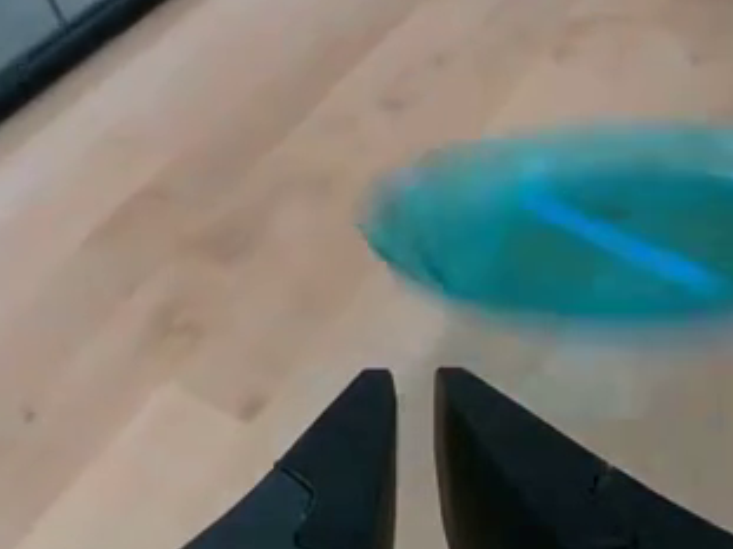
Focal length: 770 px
line length the surface at (411, 408) to the surface at (137, 239) (centimeters): 17.1
the surface at (248, 422)-the surface at (126, 151) closer to camera: surface at (248, 422)
depth to the surface at (137, 239) (centimeters): 39.4
the surface at (41, 17)-the surface at (295, 194) closer to camera: surface at (295, 194)
depth reading for the surface at (411, 408) (centimeters): 32.8
measured distance the surface at (248, 422) to the surface at (126, 151) (centimeters): 19.6
3D dist the surface at (41, 17) to the surface at (295, 194) (centimeters): 200.5
the surface at (670, 20) depth from viewpoint (centimeters): 50.4
